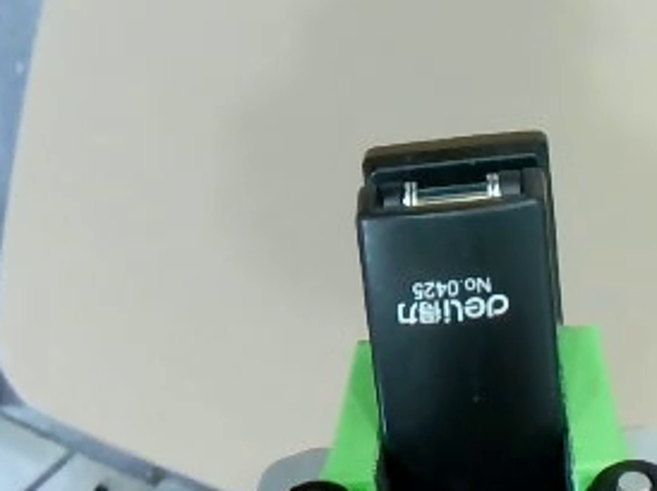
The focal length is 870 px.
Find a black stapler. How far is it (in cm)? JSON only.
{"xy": [461, 326], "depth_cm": 12.2}
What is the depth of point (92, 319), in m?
0.41
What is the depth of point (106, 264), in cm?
40.1
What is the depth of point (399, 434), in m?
0.12
